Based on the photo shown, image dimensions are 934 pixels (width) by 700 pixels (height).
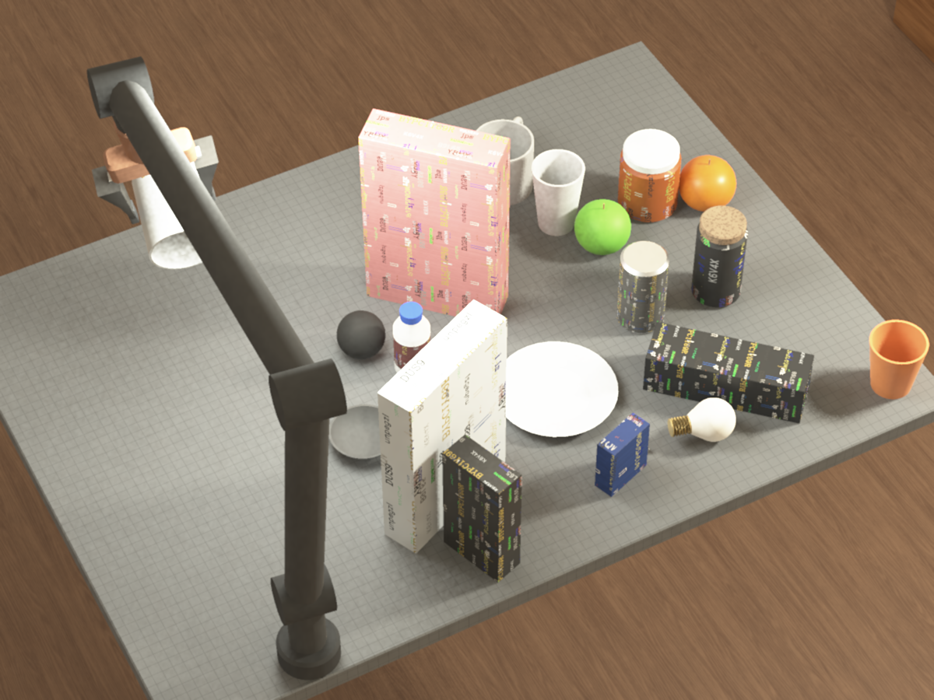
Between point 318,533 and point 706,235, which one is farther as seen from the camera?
point 706,235

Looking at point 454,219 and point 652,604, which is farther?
point 652,604

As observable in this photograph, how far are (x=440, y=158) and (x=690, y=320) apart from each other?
1.491ft

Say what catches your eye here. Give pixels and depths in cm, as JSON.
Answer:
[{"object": "plate", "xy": [559, 389], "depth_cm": 324.1}]

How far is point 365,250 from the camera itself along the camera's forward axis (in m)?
3.290

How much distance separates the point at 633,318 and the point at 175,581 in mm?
726

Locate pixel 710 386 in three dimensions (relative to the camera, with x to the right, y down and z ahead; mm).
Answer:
(323, 49, 3201)

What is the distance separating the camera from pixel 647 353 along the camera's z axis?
3.200m

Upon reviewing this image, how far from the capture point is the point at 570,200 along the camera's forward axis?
337.7cm

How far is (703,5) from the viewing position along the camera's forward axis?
5.100 m

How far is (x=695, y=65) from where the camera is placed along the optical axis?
195.91 inches

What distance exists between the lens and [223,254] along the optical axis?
2.574 m

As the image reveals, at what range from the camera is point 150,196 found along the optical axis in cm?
307.1

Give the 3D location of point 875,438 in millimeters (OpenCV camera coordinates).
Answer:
(540, 117, 3195)

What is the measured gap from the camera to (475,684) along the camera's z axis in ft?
13.058

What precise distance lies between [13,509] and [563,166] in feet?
4.425

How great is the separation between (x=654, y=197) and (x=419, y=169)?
0.424 meters

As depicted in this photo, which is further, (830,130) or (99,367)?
(830,130)
